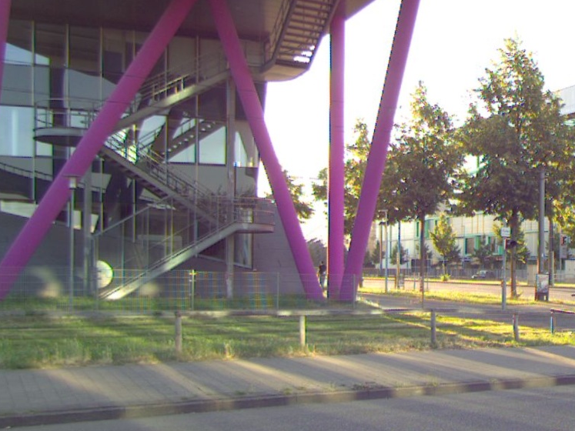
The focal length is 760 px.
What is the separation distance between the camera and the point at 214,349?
13260 mm

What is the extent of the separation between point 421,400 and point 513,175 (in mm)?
29537

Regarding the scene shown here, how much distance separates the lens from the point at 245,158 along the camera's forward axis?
129 ft

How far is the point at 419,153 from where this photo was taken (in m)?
49.6

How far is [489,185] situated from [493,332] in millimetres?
21085

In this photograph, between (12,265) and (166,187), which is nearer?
(12,265)

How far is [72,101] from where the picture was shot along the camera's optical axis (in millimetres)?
37294

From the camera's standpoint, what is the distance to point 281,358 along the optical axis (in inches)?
484

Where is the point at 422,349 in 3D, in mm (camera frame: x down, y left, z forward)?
(2325, -2417, 13455)

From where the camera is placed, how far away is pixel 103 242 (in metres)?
36.6

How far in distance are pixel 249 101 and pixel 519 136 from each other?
13.5 m

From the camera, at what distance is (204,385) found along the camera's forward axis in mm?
10048

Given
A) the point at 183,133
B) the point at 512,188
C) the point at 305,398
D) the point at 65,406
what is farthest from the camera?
the point at 183,133

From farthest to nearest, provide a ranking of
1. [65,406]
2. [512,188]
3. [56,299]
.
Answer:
[512,188], [56,299], [65,406]

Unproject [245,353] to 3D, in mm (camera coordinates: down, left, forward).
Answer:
(2185, 657, 12827)

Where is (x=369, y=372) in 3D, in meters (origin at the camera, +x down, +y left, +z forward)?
(2.22, -1.21, 11.14)

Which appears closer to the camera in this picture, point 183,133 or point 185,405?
point 185,405

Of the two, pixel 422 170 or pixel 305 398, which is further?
pixel 422 170

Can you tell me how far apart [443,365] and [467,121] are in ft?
99.0

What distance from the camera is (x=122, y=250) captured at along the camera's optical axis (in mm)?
31672

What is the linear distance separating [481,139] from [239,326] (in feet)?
70.4

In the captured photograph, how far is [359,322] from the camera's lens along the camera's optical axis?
20.5 meters

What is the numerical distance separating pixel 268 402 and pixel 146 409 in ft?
4.40
